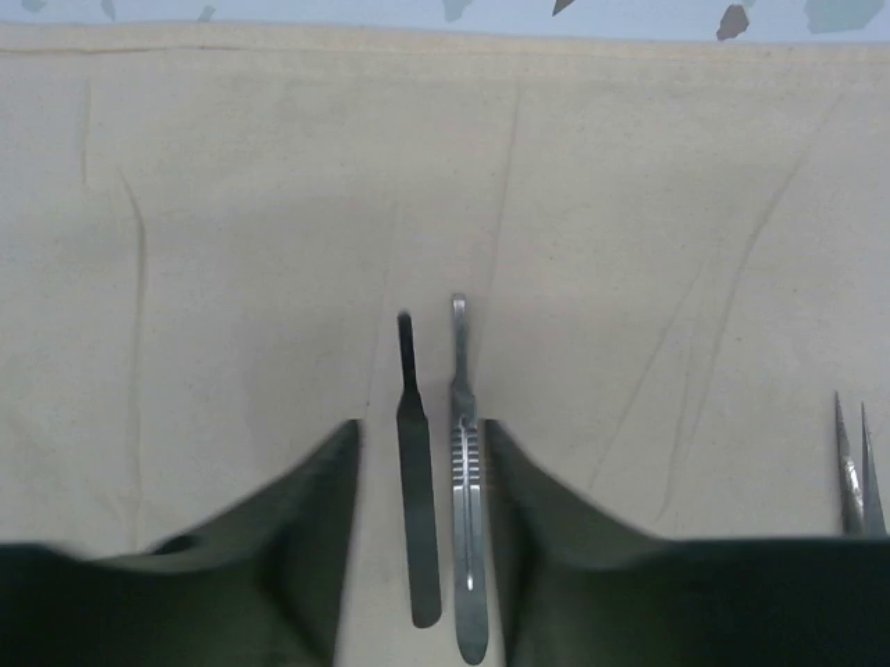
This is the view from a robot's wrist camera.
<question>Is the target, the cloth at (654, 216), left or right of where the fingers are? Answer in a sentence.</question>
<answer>Aligning the TCP with the cloth at (654, 216) requires a shift to the right.</answer>
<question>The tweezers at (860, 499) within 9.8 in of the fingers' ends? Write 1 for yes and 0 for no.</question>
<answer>1</answer>
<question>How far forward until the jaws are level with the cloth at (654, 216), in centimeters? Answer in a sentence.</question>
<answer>Only counting the approach direction, the cloth at (654, 216) is forward of the fingertip plane by 6 cm.</answer>
